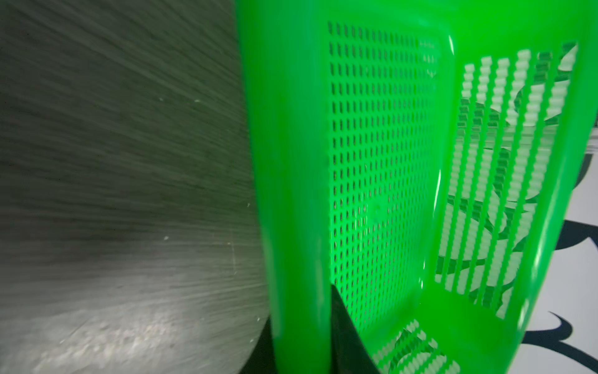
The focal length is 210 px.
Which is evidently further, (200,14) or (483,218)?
(483,218)

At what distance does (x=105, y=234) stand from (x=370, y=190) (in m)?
0.154

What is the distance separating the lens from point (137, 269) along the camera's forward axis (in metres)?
0.092

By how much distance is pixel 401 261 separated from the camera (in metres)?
0.209

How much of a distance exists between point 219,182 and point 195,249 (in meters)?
0.035

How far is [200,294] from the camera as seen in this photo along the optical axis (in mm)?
115

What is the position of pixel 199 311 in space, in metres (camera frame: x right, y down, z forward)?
(-0.058, 0.068, 0.116)

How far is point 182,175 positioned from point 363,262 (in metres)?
0.147

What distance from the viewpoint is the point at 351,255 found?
0.162 m

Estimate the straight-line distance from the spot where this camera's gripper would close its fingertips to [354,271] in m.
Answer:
0.085

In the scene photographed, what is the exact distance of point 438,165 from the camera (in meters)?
0.214

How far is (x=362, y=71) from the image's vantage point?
0.134 meters

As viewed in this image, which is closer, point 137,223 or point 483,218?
point 137,223

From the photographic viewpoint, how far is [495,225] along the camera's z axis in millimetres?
188

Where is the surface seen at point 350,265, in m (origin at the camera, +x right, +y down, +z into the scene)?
(0.037, 0.062, 0.163)

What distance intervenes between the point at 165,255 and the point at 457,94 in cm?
25.8

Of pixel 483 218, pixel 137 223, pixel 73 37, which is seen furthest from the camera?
pixel 483 218

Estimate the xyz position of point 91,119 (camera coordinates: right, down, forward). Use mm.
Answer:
(-76, -21, 75)

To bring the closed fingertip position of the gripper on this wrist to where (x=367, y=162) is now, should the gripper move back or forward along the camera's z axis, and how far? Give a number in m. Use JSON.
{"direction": "forward", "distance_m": 0.059}

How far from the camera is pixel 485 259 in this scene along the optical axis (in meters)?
0.196

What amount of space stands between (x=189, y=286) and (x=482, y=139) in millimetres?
250

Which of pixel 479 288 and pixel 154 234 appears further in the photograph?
pixel 479 288

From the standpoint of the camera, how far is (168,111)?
91mm

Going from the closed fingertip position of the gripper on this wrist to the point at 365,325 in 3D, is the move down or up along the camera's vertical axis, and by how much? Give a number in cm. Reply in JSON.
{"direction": "down", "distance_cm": 7.2}

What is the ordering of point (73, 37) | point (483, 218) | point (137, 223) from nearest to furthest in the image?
1. point (73, 37)
2. point (137, 223)
3. point (483, 218)

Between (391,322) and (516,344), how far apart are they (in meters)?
0.102

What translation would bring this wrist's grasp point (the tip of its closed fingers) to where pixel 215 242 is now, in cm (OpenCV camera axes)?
(-4.9, -1.8, 2.1)
